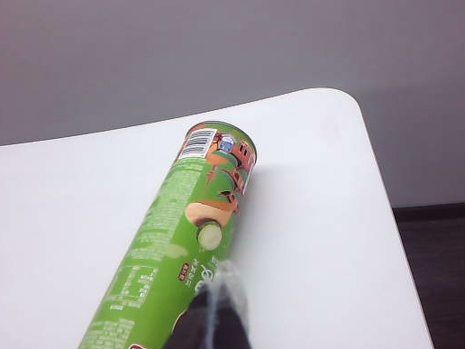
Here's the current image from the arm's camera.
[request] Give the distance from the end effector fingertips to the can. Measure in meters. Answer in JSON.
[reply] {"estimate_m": 0.183}
